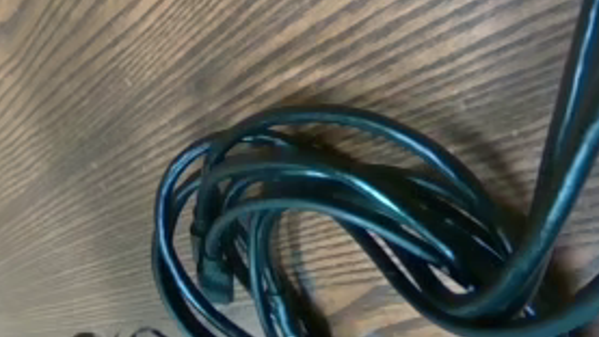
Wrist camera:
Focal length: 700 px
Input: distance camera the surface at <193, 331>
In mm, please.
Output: ~259 mm
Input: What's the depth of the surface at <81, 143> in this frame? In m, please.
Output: ~0.297 m
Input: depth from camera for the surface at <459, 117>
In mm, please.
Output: ~170 mm
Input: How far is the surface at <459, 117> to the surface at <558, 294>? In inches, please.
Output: ~1.9 in
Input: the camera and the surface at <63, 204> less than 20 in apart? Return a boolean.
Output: True
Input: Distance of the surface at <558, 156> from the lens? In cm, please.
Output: ~12.5 cm
